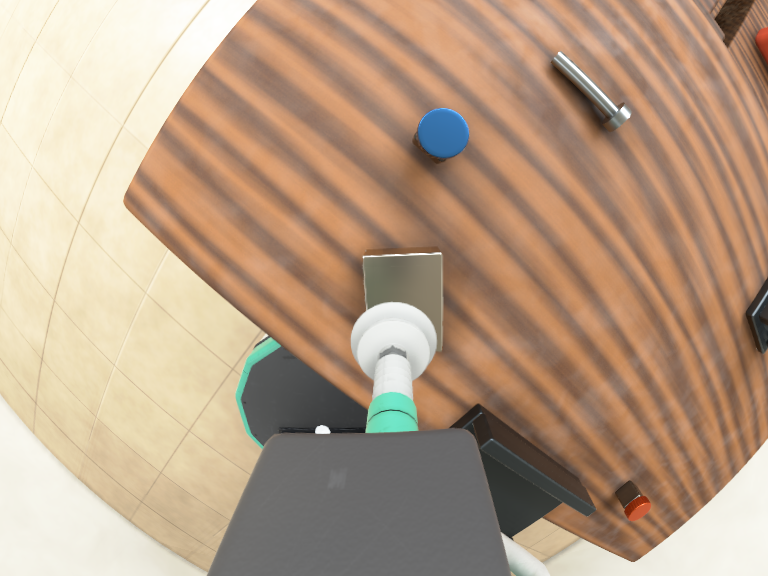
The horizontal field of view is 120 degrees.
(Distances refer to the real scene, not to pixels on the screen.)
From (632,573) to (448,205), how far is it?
6.797ft

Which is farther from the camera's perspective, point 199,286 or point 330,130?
point 199,286

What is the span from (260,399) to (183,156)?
84.8 cm

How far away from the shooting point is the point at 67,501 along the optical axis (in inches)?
55.71

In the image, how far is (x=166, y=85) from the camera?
3.168ft

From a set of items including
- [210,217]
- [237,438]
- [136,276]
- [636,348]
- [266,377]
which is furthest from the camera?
[237,438]

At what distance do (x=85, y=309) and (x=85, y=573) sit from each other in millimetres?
1654

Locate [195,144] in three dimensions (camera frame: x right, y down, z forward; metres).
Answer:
(-0.181, -0.138, 0.300)

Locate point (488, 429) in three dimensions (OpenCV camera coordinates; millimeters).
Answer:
(99, 135, 321)

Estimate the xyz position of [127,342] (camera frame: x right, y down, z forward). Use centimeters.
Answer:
(-106.7, 22.7, 125.2)

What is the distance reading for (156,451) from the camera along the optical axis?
1425mm

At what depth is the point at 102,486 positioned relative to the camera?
5.187 ft

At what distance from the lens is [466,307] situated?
0.338 m

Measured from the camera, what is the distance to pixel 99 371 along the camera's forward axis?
1.308m

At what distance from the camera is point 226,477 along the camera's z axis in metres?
1.437

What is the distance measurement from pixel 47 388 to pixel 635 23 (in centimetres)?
257.1

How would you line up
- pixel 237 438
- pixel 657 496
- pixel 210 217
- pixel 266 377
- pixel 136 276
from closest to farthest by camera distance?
pixel 210 217 → pixel 657 496 → pixel 266 377 → pixel 136 276 → pixel 237 438

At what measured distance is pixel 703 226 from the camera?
30.3 centimetres

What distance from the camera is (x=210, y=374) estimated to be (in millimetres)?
1270

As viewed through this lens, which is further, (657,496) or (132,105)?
(132,105)

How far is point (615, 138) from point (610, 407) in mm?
307

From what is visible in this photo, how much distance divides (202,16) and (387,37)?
1.126 metres

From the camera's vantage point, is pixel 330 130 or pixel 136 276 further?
pixel 136 276
